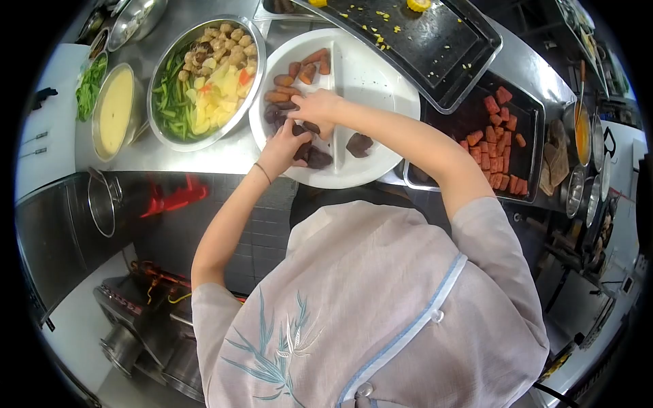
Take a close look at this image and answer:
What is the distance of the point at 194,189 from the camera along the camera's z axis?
4.021 ft

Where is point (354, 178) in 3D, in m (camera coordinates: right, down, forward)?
(0.044, -0.058, 0.465)

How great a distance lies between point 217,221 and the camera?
1.031 ft

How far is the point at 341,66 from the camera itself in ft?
1.407

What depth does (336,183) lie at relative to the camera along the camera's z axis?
1.527 ft

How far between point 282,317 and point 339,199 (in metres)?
0.283

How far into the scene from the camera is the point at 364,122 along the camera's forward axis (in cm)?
31.9

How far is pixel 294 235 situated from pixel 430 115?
0.443 m

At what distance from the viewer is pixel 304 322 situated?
0.582 feet

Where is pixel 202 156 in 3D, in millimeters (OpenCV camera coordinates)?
(-361, -130, 482)

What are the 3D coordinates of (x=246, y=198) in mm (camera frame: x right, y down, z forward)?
(-153, -9, 338)

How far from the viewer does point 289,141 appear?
37.7cm

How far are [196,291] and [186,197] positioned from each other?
1264 mm

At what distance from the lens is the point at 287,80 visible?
410mm

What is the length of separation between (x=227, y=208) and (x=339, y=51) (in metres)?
0.436

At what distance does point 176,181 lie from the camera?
1116 mm

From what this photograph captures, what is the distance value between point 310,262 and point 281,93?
363mm
